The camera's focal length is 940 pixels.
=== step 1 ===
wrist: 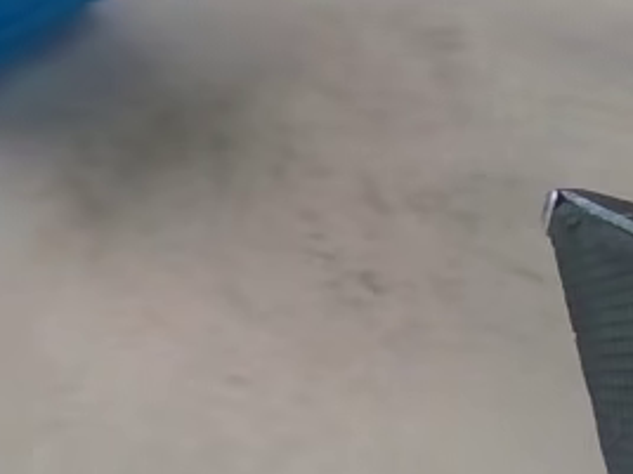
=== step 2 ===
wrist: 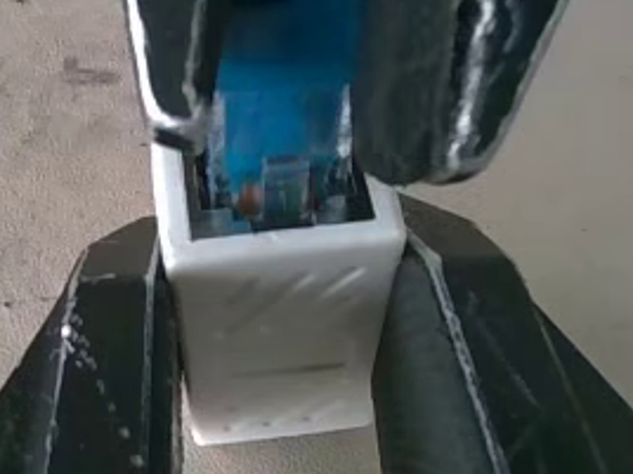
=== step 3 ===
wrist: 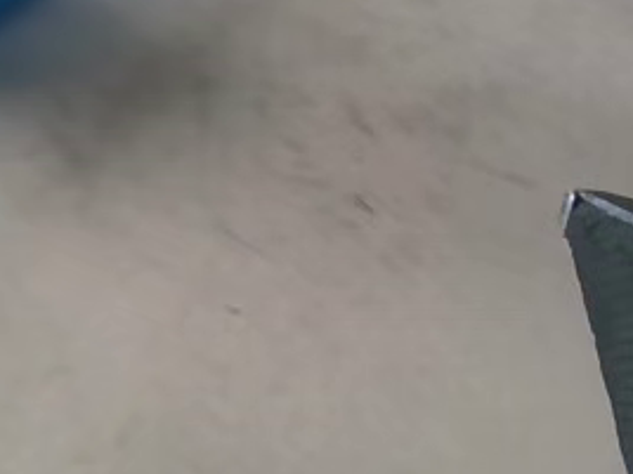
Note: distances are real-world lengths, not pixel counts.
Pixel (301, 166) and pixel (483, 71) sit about 0.076 m from each other.
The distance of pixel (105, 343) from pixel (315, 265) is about 0.051 m.
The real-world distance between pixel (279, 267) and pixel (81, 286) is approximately 0.043 m.
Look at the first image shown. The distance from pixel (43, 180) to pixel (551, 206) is 0.135 m.
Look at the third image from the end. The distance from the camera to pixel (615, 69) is 0.337 m.
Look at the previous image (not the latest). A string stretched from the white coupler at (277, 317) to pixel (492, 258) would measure 0.020 m.
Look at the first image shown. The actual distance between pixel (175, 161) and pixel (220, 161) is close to 0.012 m.
